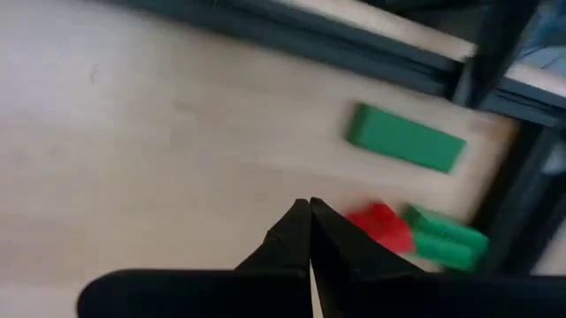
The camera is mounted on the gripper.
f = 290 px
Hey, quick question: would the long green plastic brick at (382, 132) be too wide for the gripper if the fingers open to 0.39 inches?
Yes

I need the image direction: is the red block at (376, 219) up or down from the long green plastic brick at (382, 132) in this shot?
down

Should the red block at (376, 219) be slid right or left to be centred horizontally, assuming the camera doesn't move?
left

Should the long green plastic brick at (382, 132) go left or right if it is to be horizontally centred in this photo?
left

